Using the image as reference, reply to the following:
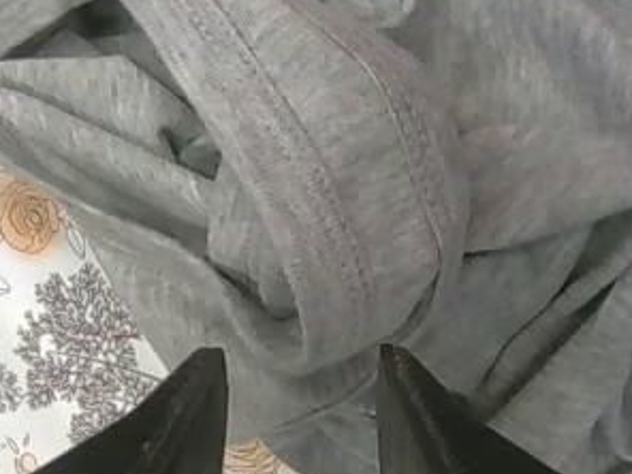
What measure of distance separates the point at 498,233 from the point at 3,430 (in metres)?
0.213

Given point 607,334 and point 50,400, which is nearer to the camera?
point 607,334

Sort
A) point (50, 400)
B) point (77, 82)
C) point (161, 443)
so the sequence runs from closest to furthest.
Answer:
1. point (161, 443)
2. point (77, 82)
3. point (50, 400)

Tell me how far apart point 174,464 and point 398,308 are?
0.083m

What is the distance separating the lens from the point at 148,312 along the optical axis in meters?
0.203

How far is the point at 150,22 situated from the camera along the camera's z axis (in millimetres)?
163

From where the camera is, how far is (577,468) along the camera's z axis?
0.693ft

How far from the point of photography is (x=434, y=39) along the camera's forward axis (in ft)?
0.644

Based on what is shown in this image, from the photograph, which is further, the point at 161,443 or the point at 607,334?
the point at 607,334

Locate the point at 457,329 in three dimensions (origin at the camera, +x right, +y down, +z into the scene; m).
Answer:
(0.032, 0.021, 0.188)

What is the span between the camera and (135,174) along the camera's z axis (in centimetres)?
20.6

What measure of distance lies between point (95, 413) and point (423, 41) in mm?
176

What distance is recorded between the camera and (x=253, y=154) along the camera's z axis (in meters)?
0.157

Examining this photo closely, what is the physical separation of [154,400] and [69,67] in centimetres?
12.5

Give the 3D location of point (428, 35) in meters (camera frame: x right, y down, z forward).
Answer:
(0.026, -0.047, 0.196)

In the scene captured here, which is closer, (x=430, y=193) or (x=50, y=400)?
(x=430, y=193)

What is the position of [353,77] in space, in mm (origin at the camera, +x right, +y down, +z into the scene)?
(7, -30, 160)

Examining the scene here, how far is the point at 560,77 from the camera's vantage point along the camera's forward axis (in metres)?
0.191

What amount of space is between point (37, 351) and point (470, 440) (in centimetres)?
23.3

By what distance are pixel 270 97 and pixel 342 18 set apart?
0.027m

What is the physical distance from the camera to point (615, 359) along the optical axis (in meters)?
0.187

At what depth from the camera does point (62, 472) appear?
0.088m

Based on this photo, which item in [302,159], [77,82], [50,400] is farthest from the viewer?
[50,400]
